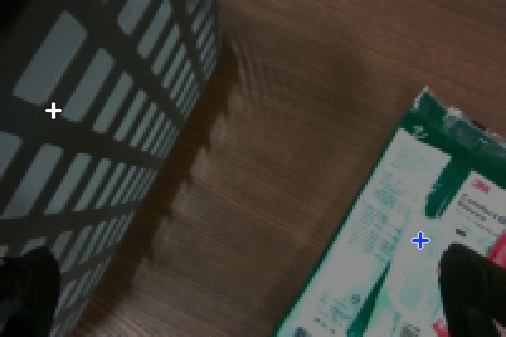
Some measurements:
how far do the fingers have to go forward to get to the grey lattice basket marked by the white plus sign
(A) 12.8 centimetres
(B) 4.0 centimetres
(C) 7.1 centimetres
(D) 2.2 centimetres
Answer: B
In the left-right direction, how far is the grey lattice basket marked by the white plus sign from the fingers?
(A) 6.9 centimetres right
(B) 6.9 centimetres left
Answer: B
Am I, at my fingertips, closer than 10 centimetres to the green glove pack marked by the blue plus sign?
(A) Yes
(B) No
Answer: B
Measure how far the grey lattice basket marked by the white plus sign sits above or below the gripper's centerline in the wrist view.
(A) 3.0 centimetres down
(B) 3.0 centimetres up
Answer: B
